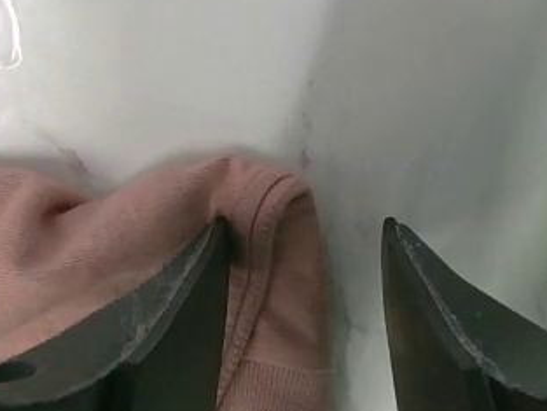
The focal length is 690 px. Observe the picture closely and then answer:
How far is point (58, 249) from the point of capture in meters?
0.148

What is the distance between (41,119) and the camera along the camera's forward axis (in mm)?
146

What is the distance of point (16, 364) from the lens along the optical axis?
0.263 feet

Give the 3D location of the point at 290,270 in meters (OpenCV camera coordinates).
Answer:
(0.004, 0.014, 0.153)

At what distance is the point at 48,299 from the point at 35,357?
0.071 meters

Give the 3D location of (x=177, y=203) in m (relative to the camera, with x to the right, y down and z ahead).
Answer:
(-0.020, -0.001, 0.145)

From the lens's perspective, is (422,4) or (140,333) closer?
(140,333)

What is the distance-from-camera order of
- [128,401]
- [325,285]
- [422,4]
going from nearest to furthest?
[128,401], [422,4], [325,285]

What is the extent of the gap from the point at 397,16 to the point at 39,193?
0.272ft

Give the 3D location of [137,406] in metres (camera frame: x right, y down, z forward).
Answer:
(-0.014, 0.021, 0.074)

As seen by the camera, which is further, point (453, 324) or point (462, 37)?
point (462, 37)

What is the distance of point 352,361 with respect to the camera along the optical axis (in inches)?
6.62

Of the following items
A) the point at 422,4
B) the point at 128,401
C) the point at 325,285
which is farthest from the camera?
the point at 325,285

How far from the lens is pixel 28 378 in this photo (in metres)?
0.073

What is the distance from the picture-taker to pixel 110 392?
0.227 ft

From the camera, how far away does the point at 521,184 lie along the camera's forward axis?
0.493 feet

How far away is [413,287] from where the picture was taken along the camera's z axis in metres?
0.108

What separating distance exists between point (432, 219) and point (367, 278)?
20 mm

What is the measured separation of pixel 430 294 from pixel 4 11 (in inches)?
3.94

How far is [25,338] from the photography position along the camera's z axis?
0.155m

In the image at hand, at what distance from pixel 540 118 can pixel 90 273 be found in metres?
0.102

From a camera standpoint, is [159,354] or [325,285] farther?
[325,285]

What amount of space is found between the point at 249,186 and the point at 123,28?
0.136 ft
